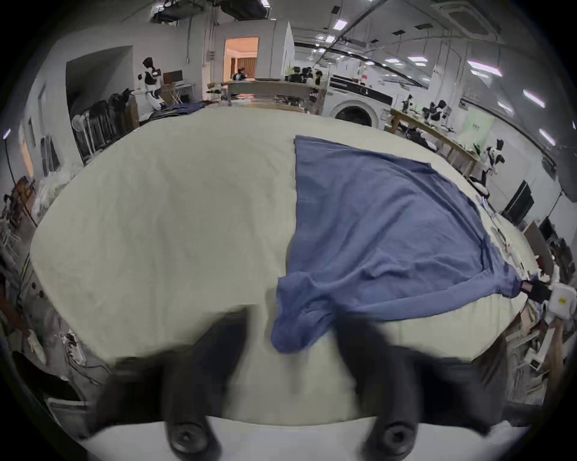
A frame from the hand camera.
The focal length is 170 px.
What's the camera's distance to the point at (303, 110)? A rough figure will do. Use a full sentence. The z-distance from the camera to the point at (303, 110) is 147 cm.
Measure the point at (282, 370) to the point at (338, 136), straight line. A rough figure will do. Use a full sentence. As the crow flies, the point at (282, 370) to the point at (338, 136) is 66 cm.
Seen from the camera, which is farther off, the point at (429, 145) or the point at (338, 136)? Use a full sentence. Of the point at (429, 145) and the point at (338, 136), the one with the larger depth is the point at (429, 145).
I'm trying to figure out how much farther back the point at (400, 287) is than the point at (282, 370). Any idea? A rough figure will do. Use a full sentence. The distance from the camera to the point at (400, 287) minus the distance to the point at (282, 370) comes out to 6 cm.
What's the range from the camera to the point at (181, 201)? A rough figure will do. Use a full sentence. As far as I can tell, the point at (181, 201) is 22 cm from the camera.
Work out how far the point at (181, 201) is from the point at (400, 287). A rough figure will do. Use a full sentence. The straight-line distance between the point at (181, 201) and the point at (400, 287) is 32 cm.
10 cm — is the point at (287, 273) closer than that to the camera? No.
